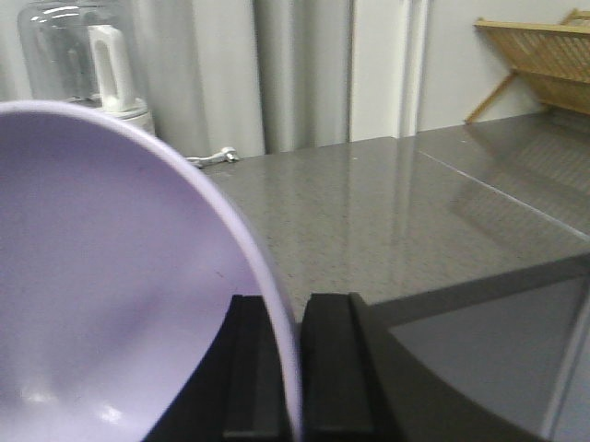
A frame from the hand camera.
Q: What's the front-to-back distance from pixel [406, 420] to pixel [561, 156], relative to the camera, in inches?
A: About 37.1in
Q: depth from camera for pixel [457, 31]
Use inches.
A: About 45.6in
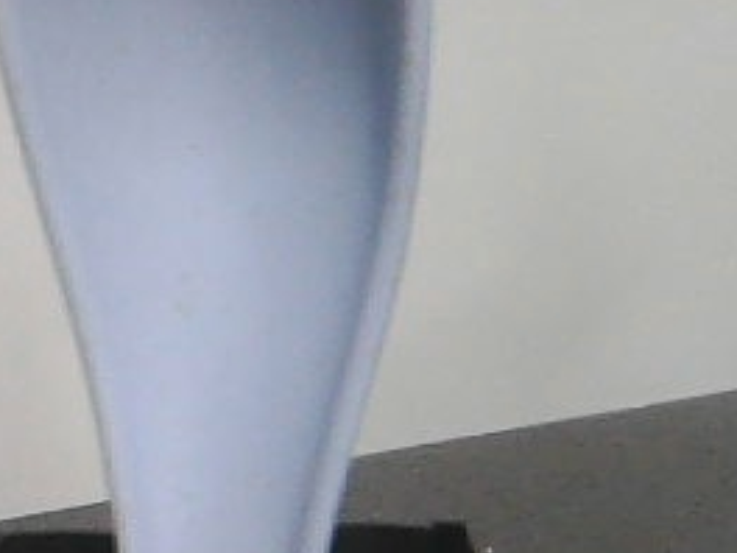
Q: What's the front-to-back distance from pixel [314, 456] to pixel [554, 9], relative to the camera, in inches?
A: About 25.8in
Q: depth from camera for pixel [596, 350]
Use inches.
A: About 33.6in
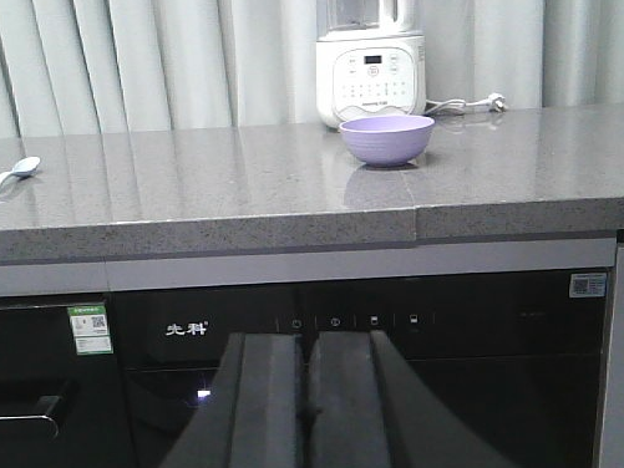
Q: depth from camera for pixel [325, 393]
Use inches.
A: About 3.8in
